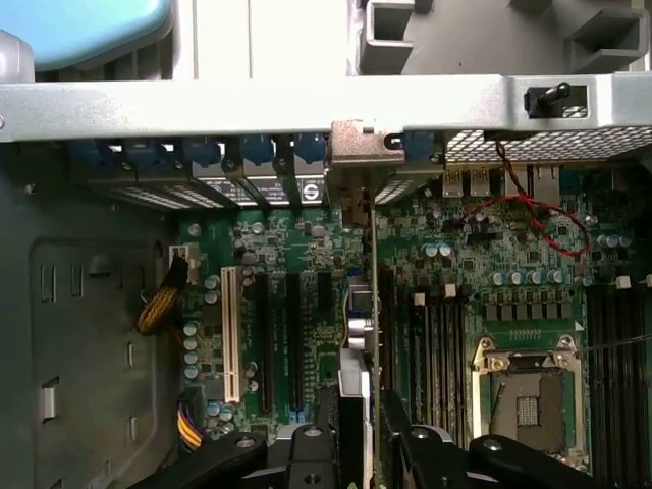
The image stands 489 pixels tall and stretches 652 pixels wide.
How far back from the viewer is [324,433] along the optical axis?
0.108m

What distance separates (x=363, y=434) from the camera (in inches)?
5.21

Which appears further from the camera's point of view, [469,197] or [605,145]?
[469,197]

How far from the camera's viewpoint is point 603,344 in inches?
10.39

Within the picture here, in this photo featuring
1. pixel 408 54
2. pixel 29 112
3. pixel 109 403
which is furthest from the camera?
pixel 408 54

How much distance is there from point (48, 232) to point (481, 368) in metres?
0.255

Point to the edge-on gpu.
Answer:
(373, 264)

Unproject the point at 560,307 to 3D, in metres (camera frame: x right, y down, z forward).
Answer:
(0.159, 0.039, 0.267)

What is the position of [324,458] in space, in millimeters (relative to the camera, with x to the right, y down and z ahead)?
(0, 49, 93)

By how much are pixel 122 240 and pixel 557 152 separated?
0.236 metres

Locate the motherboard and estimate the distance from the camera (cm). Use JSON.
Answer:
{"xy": [294, 256], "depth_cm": 26.8}

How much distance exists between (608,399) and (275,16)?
0.357m

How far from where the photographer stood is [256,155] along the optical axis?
14.8 cm

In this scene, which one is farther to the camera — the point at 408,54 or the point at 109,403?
the point at 408,54

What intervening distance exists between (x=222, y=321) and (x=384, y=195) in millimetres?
133

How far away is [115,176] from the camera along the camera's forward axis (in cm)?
15.6

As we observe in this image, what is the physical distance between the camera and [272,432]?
265mm

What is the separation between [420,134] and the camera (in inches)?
5.77

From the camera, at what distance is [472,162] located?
0.780 ft
